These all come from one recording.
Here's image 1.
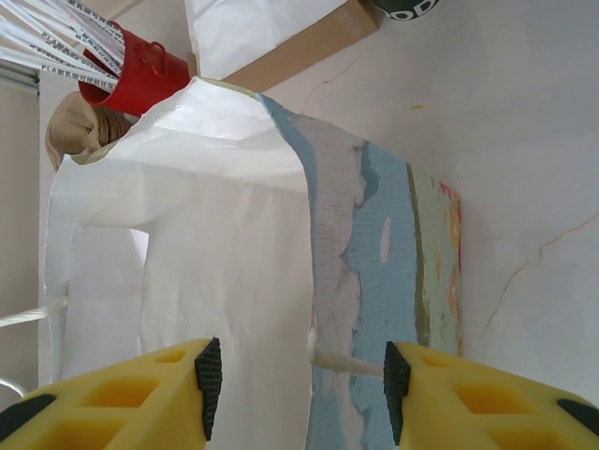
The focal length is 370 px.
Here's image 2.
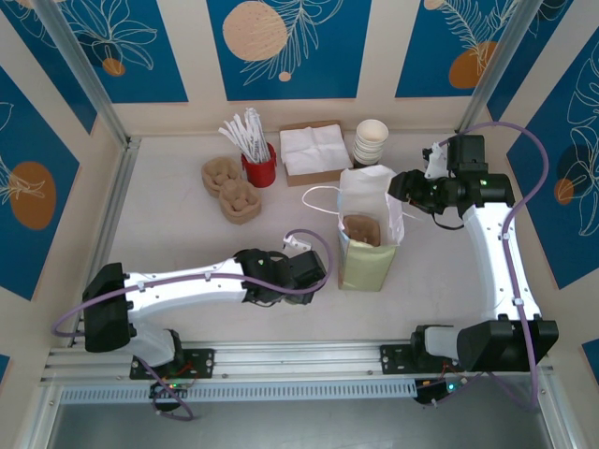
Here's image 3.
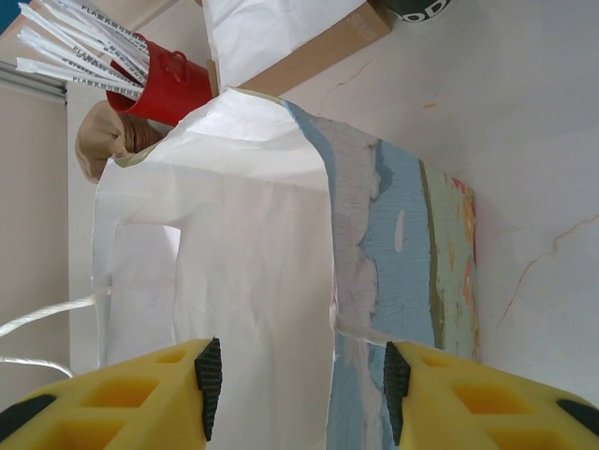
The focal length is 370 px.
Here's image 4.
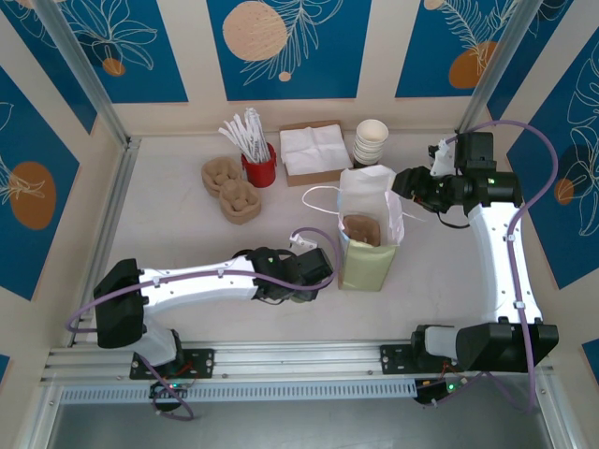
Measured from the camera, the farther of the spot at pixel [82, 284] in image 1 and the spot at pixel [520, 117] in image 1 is the spot at pixel [520, 117] in image 1.
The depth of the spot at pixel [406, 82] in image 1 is 13.5 inches.
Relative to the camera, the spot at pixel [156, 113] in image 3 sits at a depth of 18.1 inches.
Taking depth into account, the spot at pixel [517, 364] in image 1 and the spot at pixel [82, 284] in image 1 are 12.1 inches apart.
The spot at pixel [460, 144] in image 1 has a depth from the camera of 12.4 inches.
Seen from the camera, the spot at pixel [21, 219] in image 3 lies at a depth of 30.3 inches.
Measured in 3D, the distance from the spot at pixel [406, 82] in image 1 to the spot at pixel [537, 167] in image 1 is 5.4 inches.
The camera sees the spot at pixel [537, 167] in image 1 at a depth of 11.2 inches.
